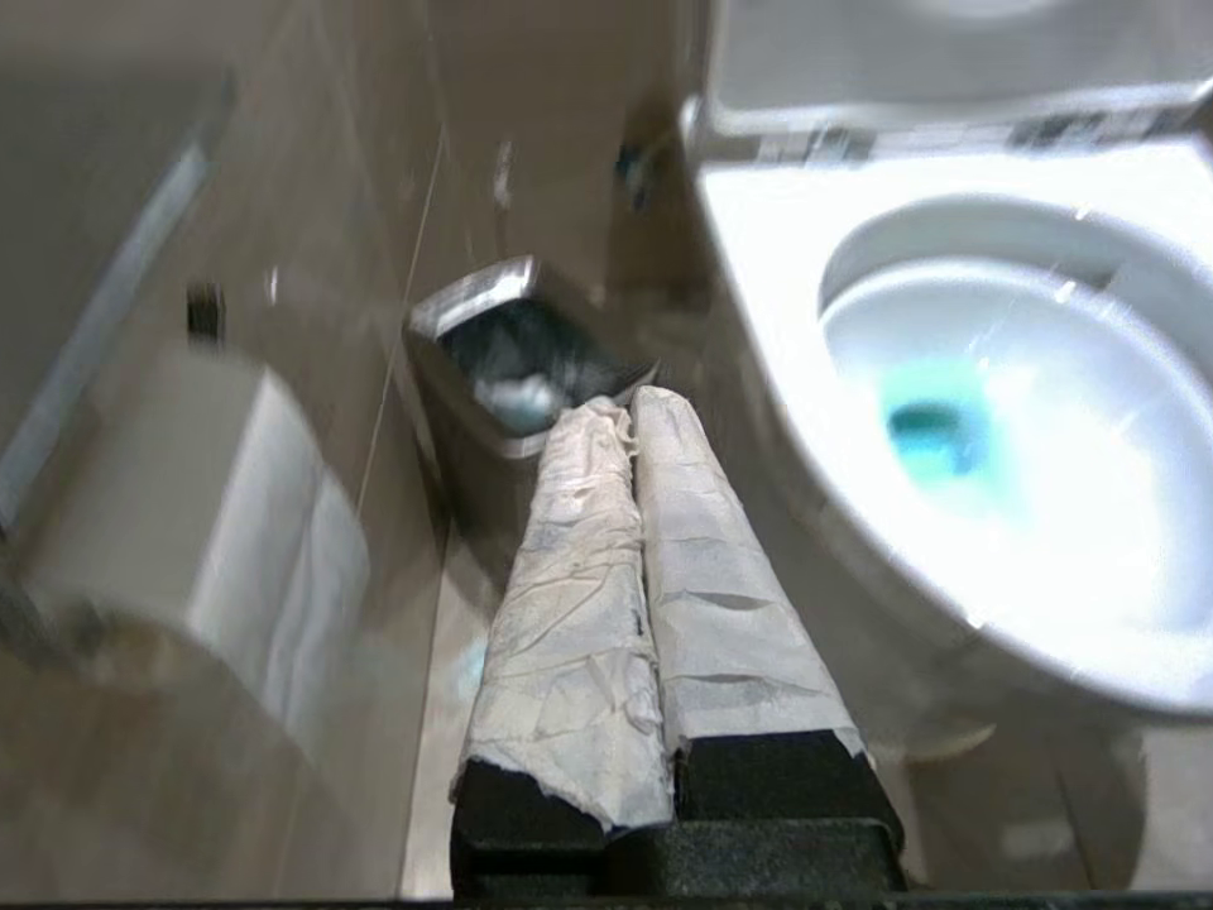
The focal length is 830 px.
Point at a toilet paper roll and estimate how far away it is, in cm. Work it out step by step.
Pixel: (199, 539)
Edges: (158, 685), (267, 370)
Size in pixels = sqrt((267 - 158)^2 + (685 - 370)^2) = 333 px
Real size: about 11.4 cm
Distance = focal length * real size / size in pixels = 830 * 11.4 / 333 = 28.4 cm
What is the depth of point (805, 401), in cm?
52.9
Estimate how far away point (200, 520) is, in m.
0.264
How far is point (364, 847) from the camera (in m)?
0.671
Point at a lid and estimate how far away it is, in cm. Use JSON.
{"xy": [856, 65], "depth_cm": 61.3}
